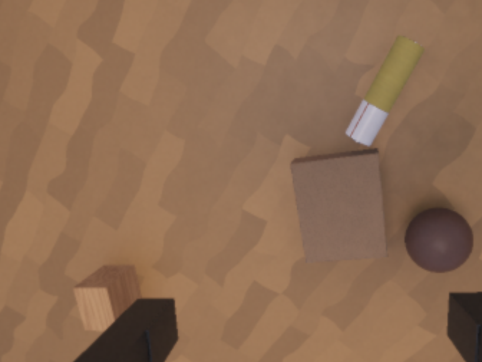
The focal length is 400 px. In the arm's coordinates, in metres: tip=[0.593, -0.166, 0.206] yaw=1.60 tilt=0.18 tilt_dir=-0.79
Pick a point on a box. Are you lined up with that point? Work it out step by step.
Box: pixel (340, 206)
Spot straight below the gripper: (335, 204)
Gap right in the image ≈ 0.004 m
Gap up in the image ≈ -0.001 m
Image right, in the arm's axes = (cos(yaw), sin(yaw)) = (cos(1.60), sin(1.60)) = (-0.029, 1.000)
Image up, in the arm's axes = (-sin(yaw), cos(yaw)) = (-1.000, -0.029)
Move = gap right * image right + gap up * image up = 0.004 * (-0.029, 1.000) + (-0.001) * (-1.000, -0.029) = (0.001, 0.004) m
New position = tip + move = (0.593, -0.166) + (0.001, 0.004) = (0.594, -0.162) m
Length of the move = sqrt(0.001^2 + 0.004^2) = 0.004 m
Lined up (within 0.02 m)? 0.004 < 0.02, so yes
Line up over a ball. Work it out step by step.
Ball: pixel (439, 240)
Spot straight below the gripper: (335, 204)
Gap right in the image ≈ 0.065 m
Gap up in the image ≈ -0.016 m
Image right, in the arm's axes = (cos(yaw), sin(yaw)) = (cos(1.60), sin(1.60)) = (-0.029, 1.000)
Image up, in the arm's axes = (-sin(yaw), cos(yaw)) = (-1.000, -0.029)
Move = gap right * image right + gap up * image up = 0.065 * (-0.029, 1.000) + (-0.016) * (-1.000, -0.029) = (0.014, 0.065) m
New position = tip + move = (0.593, -0.166) + (0.014, 0.065) = (0.607, -0.101) m
Length of the move = sqrt(0.014^2 + 0.065^2) = 0.066 m
Lined up before moving (within 0.02 m)? 0.066 >= 0.02, so no
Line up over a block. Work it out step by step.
Block: pixel (106, 295)
Spot straight below the gripper: (335, 204)
Gap right in the image ≈ -0.168 m
Gap up in the image ≈ -0.067 m
Image right, in the arm's axes = (cos(yaw), sin(yaw)) = (cos(1.60), sin(1.60)) = (-0.029, 1.000)
Image up, in the arm's axes = (-sin(yaw), cos(yaw)) = (-1.000, -0.029)
Move = gap right * image right + gap up * image up = -0.168 * (-0.029, 1.000) + (-0.067) * (-1.000, -0.029) = (0.072, -0.166) m
New position = tip + move = (0.593, -0.166) + (0.072, -0.166) = (0.665, -0.332) m
Length of the move = sqrt(0.072^2 + (-0.166)^2) = 0.181 m
Lined up before moving (within 0.02 m)? 0.181 >= 0.02, so no
